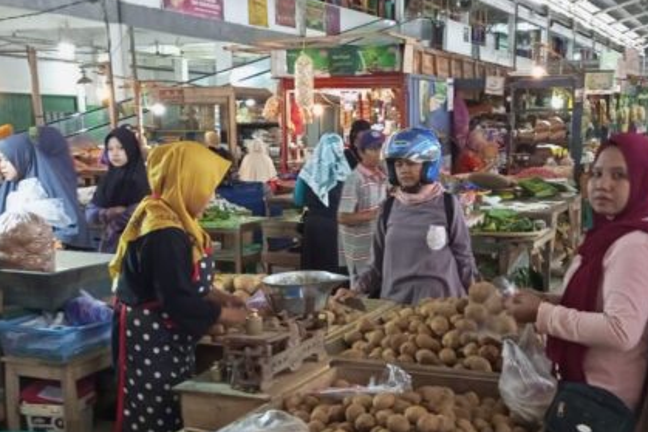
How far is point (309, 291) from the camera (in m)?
3.143
